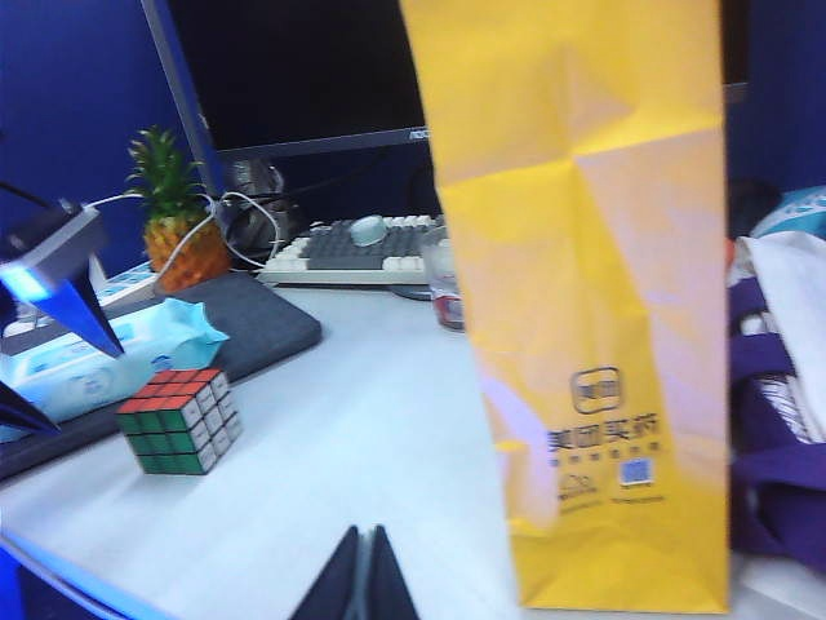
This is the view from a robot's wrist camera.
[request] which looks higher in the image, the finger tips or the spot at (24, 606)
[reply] The finger tips.
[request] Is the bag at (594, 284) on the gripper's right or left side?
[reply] Right.
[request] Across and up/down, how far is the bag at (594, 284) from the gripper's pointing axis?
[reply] Right 7.0 cm and down 2.4 cm.
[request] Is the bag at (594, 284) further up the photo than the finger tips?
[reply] Yes.
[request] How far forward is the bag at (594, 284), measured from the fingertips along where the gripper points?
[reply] 12.9 cm.
